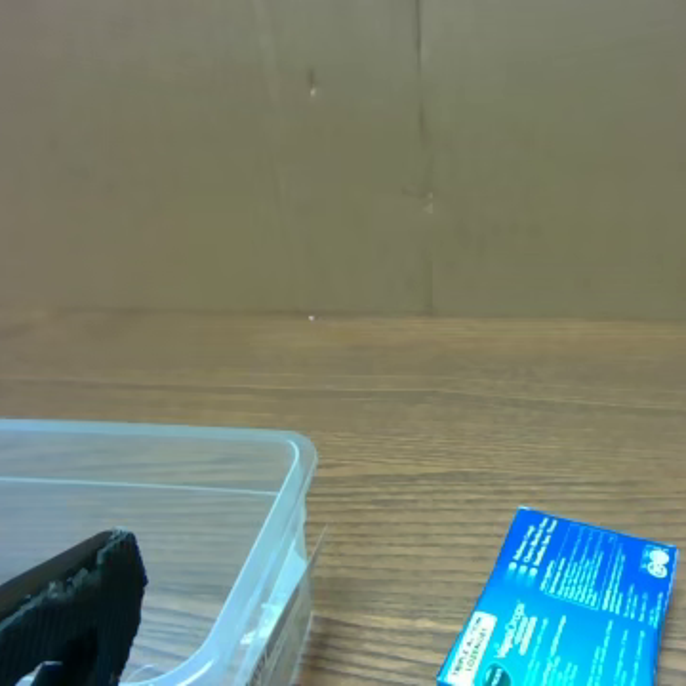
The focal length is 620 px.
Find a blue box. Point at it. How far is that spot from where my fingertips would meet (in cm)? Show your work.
Where the fingertips would meet: at (425, 567), depth ≈ 9.5 cm
Blue box: at (566, 620), depth ≈ 26.7 cm
Ahead = object depth − fingertip depth = 26.7 − 9.5 = 17.2 cm
Right of the fingertips ≈ 6.1 cm
Down from the fingertips ≈ 8.7 cm
Total distance = √(ahead² + right² + down²) = √(17.2² + 6.1² + 8.7²) = 20.2 cm
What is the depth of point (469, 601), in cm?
31.7
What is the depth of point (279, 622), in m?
0.24
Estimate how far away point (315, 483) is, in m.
0.41
